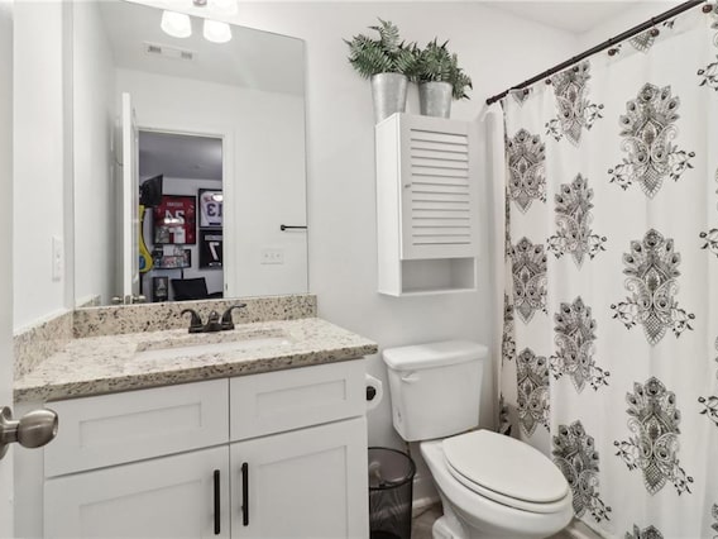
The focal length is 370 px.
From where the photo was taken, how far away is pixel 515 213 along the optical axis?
177 cm

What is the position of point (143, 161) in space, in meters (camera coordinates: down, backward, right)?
(-0.40, -1.36, -0.79)

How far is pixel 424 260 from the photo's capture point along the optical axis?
174cm

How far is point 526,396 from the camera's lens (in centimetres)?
173

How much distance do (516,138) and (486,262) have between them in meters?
0.61

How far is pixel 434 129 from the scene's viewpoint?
1594 mm

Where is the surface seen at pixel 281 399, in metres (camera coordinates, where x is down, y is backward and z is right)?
(0.34, -0.98, -0.21)

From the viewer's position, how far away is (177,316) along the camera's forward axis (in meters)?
1.35

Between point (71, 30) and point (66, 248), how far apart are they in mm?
708

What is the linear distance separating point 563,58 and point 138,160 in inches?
90.0

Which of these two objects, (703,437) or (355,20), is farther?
(355,20)

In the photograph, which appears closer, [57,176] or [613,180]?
[57,176]

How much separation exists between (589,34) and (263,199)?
2.11 meters

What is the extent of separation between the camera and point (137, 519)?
0.84 m

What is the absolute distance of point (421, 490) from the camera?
5.77 ft

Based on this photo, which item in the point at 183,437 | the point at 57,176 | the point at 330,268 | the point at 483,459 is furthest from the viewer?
the point at 330,268

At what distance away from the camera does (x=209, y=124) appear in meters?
1.44

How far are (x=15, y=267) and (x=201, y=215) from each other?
66 centimetres

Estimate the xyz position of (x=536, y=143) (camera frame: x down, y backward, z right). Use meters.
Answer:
(-0.55, -1.65, 0.78)

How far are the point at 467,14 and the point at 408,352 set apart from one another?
169 cm

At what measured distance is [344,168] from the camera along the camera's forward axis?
63.7 inches

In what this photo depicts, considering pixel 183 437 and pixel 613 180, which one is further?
pixel 613 180

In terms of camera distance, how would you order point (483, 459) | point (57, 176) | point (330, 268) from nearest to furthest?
point (57, 176)
point (483, 459)
point (330, 268)
